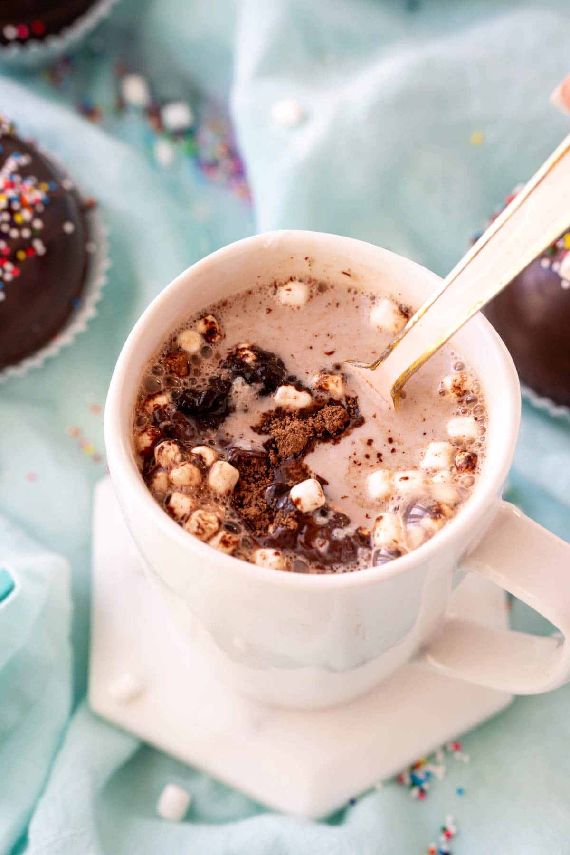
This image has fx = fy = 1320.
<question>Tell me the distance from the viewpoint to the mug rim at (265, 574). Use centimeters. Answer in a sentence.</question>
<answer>The mug rim at (265, 574) lies at roughly 25.6 centimeters from the camera.</answer>
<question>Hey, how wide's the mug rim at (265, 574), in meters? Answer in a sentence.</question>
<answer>The real-world width of the mug rim at (265, 574) is close to 0.081 meters.</answer>
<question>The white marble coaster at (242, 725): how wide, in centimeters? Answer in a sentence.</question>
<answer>The breadth of the white marble coaster at (242, 725) is about 9.2 centimeters.</answer>
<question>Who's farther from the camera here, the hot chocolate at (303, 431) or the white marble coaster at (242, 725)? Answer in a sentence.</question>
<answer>From the camera's viewpoint, the farther of the hot chocolate at (303, 431) and the white marble coaster at (242, 725) is the white marble coaster.</answer>
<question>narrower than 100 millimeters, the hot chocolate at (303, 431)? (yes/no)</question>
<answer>yes</answer>
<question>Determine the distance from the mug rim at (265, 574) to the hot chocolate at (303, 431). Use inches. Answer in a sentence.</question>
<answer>The mug rim at (265, 574) and the hot chocolate at (303, 431) are 1.8 inches apart.</answer>
